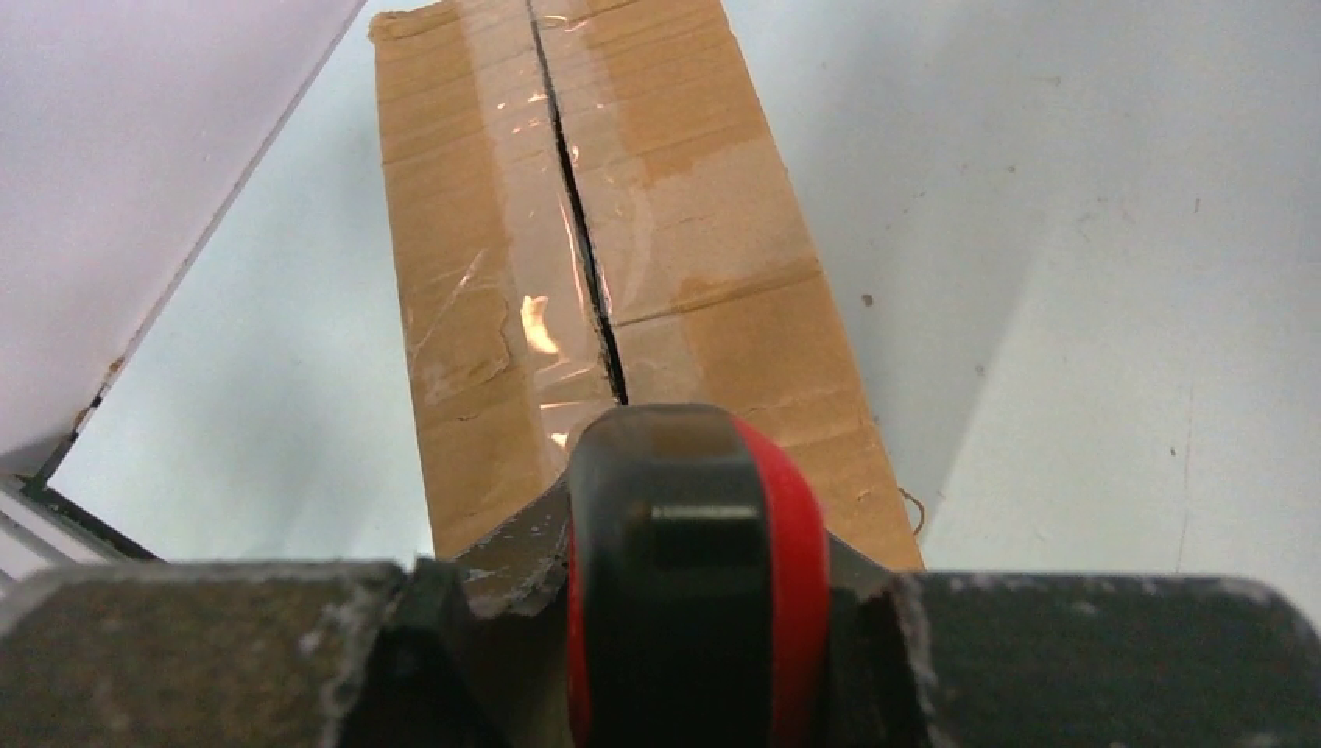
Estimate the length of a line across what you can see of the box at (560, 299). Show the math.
True span ≈ 13.8 cm
Edge pixels: (404, 320), (819, 266)
Span in the image = sqrt((819 - 404)^2 + (320 - 266)^2) = 418 px
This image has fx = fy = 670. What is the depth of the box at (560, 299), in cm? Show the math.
Depth = focal length * true span / span in the image = 670 * 13.8 / 418 = 22.1 cm
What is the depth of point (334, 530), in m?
0.43
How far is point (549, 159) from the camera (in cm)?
23.9
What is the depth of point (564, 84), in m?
0.25
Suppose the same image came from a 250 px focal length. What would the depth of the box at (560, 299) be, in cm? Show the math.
Depth = focal length * true span / span in the image = 250 * 13.8 / 418 = 8.3 cm
